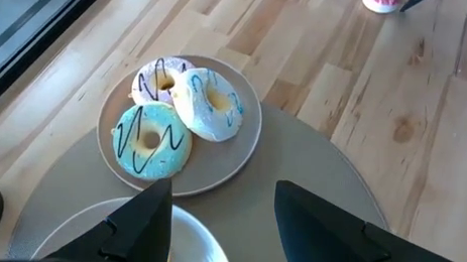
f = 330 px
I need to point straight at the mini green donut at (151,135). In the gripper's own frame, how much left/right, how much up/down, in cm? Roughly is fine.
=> Left 6 cm, then down 6 cm
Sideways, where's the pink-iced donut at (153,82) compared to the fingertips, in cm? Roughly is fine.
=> Left 7 cm
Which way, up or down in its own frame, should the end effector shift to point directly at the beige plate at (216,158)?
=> Down
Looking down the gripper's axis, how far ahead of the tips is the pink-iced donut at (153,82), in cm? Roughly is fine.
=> About 29 cm
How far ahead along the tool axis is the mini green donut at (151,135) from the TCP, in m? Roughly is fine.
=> About 0.23 m
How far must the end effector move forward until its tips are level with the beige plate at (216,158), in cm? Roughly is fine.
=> About 23 cm
